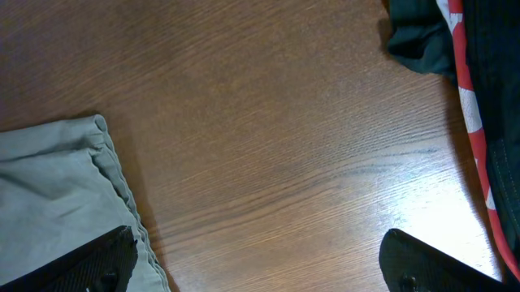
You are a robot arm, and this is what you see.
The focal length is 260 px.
> how much to nudge the hand left or right for the cloth @ (419, 45)
13.7 cm right.
> Report the distance the cloth @ (419, 45) lies ahead of the fingertips along the gripper's heading.
16.8 cm.
> wrist view, fingers at the cloth @ (419, 45), up or down?
Up.
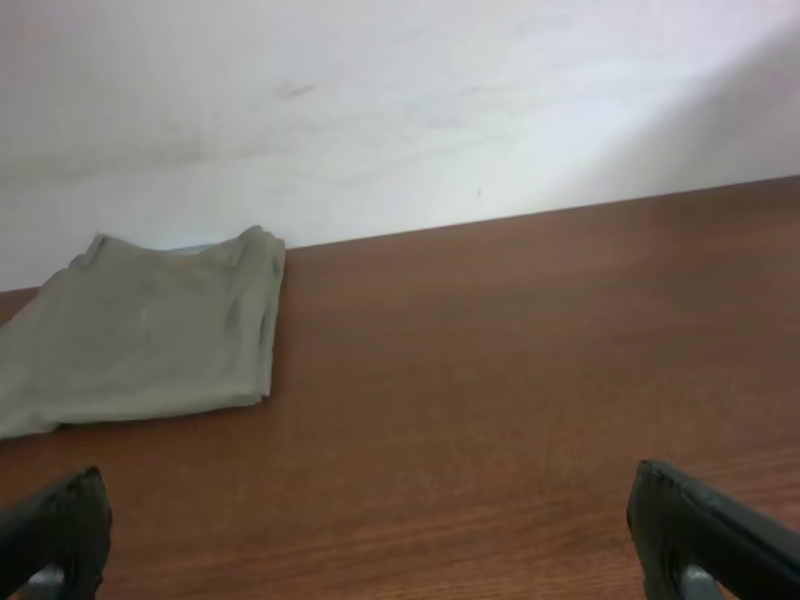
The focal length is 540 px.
> how much to nudge the hand left or right for the cloth @ (135, 342)
19.6 cm left.
> Report the distance the cloth @ (135, 342) lies ahead of the fingertips along the gripper's heading.
31.4 cm.
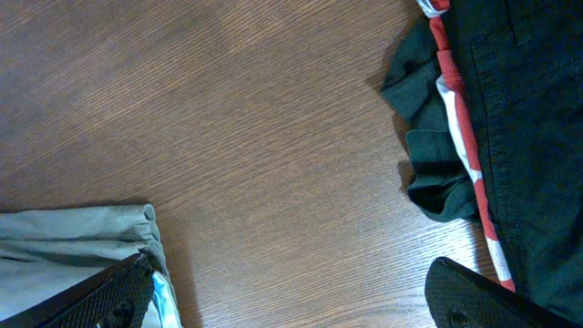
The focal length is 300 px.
> how much to nudge the hand left or right for the black garment @ (515, 36)
14.8 cm right.
> Report the distance the cloth @ (440, 189) lies ahead of the fingertips along the gripper's heading.
13.8 cm.
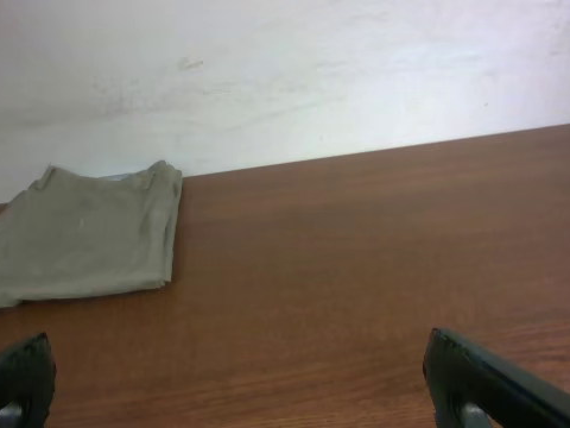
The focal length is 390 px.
> how much to nudge the hand left or right for the cloth @ (76, 243)
19.2 cm left.
> Report the distance the cloth @ (76, 243) lies ahead of the fingertips along the gripper's heading.
31.5 cm.
